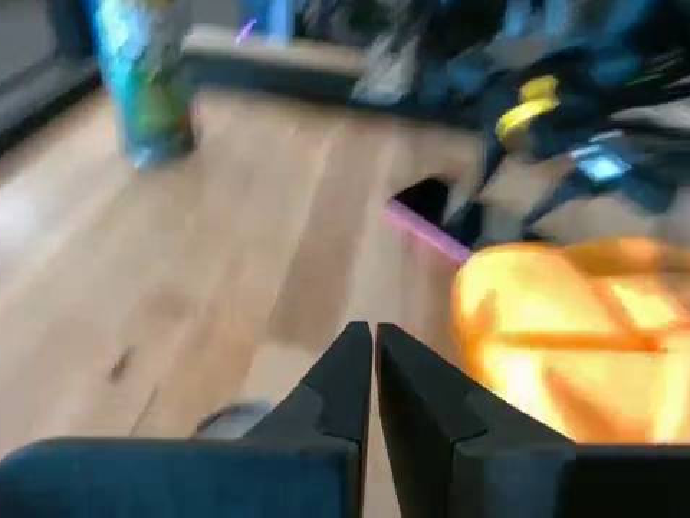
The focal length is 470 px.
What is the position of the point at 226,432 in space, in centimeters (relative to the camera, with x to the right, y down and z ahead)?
(-5.3, 7.7, 20.4)

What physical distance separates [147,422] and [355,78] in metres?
0.43

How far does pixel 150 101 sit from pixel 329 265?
199mm

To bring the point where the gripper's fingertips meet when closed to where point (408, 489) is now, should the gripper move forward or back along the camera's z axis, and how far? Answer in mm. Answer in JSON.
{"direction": "back", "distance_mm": 33}

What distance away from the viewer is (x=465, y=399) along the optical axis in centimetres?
6.8

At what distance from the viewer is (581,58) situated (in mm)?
296

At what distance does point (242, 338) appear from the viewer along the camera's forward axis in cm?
28.0

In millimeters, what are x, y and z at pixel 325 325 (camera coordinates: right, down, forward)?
(-13, 43, 296)

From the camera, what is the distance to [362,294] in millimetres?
321

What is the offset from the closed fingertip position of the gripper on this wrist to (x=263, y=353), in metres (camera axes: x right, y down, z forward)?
(-0.054, 0.036, 0.164)

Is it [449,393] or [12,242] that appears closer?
[449,393]

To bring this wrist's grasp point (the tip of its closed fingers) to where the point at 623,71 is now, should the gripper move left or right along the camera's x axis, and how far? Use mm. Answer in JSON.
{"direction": "right", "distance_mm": 159}

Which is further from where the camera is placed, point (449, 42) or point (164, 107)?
point (449, 42)

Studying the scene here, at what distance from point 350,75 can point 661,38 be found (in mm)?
334

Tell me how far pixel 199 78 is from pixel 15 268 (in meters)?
0.32

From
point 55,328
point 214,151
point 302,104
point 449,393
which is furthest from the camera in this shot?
point 302,104

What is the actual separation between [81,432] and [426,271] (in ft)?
0.78

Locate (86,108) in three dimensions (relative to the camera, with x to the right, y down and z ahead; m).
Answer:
(-0.261, -0.152, 0.458)

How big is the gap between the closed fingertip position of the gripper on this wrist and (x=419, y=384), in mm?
37

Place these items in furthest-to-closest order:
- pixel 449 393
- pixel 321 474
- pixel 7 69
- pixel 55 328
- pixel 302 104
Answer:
pixel 7 69 > pixel 302 104 > pixel 55 328 > pixel 449 393 > pixel 321 474

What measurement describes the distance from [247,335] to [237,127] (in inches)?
10.39

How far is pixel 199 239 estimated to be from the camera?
33.9cm

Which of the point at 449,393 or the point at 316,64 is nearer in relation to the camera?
the point at 449,393

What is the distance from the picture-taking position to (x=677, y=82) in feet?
0.88

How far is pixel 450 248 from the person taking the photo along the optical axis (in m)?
0.36

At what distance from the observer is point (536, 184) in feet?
1.48

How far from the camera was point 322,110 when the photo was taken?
0.52m
